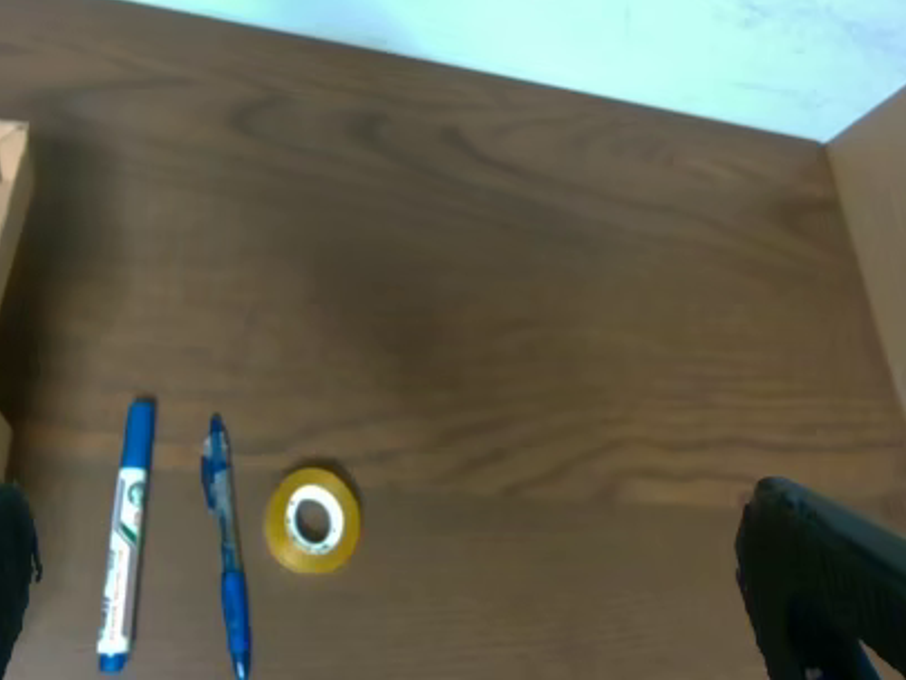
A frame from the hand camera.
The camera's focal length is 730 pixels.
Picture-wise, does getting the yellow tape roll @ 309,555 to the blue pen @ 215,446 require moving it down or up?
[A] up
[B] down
[A]
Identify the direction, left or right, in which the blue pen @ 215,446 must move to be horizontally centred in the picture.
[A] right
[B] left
[A]
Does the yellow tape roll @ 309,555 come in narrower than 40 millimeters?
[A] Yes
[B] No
[B]
